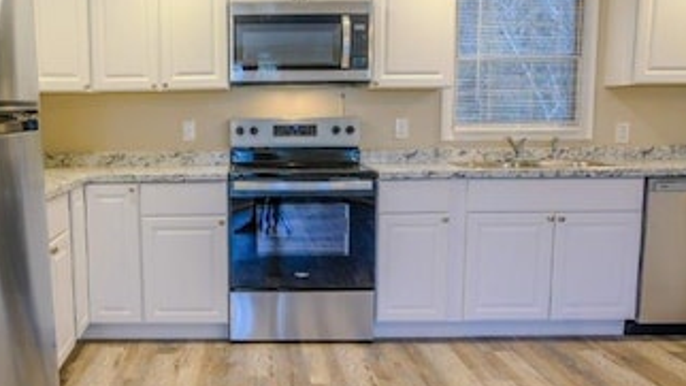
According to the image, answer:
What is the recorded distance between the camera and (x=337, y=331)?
3.59 meters

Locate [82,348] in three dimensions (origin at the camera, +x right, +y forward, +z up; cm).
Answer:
(-140, 331, -84)

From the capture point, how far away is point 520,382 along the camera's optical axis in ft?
10.5

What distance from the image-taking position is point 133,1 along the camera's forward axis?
3482mm

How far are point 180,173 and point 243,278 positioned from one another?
651mm

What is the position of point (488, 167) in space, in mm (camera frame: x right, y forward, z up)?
(780, 3927, 137)

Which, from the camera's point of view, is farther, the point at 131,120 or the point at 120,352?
the point at 131,120

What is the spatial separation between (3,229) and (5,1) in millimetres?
622

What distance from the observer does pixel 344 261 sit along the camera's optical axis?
3.56 m

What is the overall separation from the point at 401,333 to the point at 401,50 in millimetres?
1558

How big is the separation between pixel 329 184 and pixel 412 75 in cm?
83

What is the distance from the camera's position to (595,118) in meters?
4.34

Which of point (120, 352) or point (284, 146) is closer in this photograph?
point (120, 352)

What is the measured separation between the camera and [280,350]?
135 inches

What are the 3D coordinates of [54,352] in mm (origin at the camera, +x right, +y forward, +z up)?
(-964, 2051, -537)

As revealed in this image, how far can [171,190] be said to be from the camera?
11.0ft

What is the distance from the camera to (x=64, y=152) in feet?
12.4

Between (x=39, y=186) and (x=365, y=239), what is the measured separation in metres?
1.94

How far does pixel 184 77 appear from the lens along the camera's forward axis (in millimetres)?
3593

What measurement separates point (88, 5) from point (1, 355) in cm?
238
